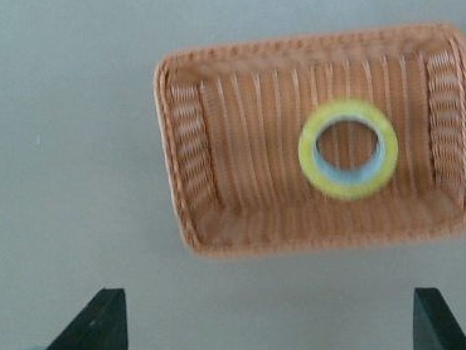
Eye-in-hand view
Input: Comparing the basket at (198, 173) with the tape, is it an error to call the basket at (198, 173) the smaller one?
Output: yes
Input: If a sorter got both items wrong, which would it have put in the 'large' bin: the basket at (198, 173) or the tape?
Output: the tape
